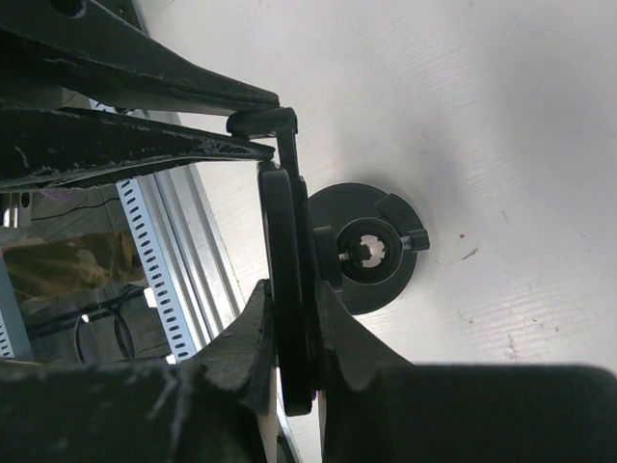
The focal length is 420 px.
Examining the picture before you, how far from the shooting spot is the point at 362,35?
36.7 cm

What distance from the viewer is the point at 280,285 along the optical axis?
11.0 cm

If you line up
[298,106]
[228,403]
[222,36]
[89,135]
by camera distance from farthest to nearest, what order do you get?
[222,36]
[298,106]
[89,135]
[228,403]

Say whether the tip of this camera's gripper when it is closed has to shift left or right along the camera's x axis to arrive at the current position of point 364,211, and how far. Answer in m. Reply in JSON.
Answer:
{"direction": "right", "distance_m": 0.049}

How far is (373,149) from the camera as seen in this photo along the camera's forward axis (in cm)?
37.1

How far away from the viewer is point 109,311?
1541mm

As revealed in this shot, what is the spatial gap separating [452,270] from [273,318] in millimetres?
281

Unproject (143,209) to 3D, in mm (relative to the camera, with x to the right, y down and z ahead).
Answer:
(-200, -26, 502)

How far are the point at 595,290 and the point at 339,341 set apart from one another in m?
0.303

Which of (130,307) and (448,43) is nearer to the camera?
(448,43)

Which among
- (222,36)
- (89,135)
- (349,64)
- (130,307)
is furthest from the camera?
(130,307)

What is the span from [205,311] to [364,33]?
0.330 m

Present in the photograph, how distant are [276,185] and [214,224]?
36.4 centimetres

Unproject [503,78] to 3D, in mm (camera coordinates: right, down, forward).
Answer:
(151, -118, 323)

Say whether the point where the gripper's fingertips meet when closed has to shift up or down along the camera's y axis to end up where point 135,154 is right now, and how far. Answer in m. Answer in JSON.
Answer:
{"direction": "up", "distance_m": 0.041}

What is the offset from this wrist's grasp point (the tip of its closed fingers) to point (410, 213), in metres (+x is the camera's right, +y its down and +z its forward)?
(0.086, -0.034, 0.194)

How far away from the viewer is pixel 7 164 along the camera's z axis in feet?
0.292

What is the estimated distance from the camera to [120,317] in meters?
1.560

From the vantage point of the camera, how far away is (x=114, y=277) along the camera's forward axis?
1.027 meters

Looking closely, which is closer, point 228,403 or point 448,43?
point 228,403

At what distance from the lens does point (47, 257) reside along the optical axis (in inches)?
34.78

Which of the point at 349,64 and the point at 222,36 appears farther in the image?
the point at 222,36

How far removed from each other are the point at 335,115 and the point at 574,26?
19.2 cm

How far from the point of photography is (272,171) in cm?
10.8

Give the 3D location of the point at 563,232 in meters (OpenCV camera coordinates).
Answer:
(0.193, 0.001, 0.313)

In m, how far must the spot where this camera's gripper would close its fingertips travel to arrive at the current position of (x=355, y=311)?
0.222

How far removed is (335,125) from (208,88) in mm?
264
